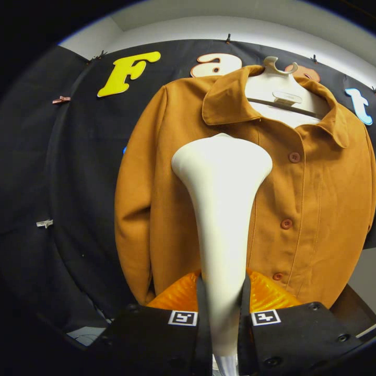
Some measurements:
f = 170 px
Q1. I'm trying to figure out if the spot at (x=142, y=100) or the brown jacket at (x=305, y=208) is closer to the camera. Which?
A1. The brown jacket at (x=305, y=208).

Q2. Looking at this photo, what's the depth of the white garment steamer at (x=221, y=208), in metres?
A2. About 0.113 m.

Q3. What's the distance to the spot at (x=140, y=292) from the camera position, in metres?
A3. About 0.238 m.

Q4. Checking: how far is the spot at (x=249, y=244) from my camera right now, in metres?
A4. About 0.201 m.

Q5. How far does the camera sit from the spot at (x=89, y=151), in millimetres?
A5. About 643 mm.

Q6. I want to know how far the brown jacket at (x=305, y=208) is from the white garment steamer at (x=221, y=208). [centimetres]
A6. About 14.9 cm.

